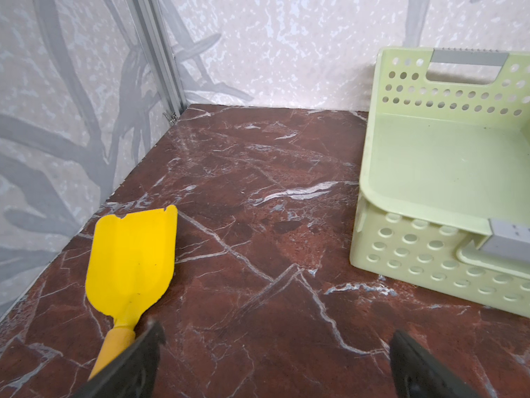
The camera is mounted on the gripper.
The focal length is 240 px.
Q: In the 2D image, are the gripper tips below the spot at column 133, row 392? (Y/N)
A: N
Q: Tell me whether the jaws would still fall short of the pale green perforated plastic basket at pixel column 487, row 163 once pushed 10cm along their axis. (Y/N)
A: Y
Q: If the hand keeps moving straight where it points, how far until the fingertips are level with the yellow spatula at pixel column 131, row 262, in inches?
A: approx. 3.7in
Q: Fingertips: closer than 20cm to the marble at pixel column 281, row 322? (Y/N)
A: Y
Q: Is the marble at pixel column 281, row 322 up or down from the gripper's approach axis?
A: down
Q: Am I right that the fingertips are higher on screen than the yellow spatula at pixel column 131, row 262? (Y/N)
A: N
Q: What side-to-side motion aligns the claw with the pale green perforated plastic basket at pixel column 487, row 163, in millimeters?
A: right: 250mm
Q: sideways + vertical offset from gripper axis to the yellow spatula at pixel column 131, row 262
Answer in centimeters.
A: left: 11.5cm, down: 3.5cm
